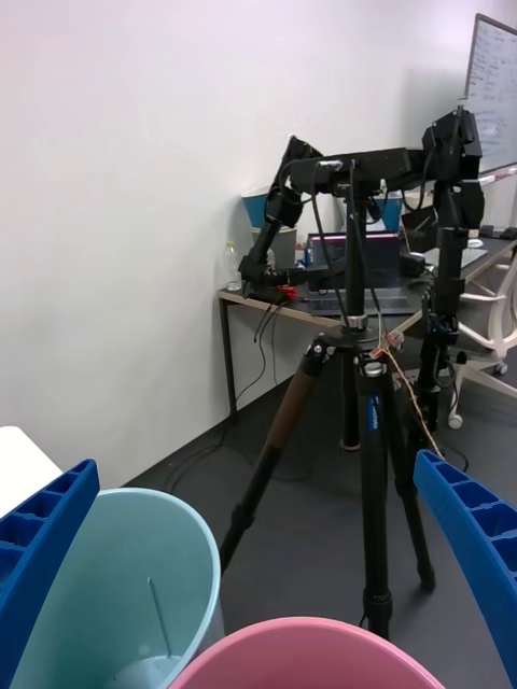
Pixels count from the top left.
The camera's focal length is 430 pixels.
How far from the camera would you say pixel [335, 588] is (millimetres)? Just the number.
1313

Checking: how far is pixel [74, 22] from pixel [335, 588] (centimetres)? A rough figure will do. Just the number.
183

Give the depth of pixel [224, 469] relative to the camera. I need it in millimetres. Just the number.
1792

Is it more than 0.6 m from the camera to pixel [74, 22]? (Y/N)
Y

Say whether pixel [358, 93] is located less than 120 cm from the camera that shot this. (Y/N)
N

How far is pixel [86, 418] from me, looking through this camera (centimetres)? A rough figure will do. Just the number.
153

